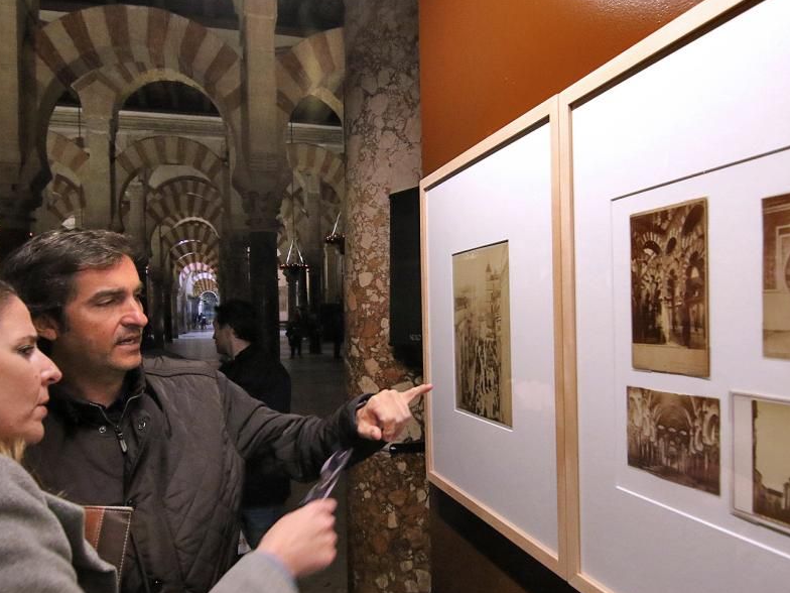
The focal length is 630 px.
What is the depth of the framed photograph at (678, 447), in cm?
87.1
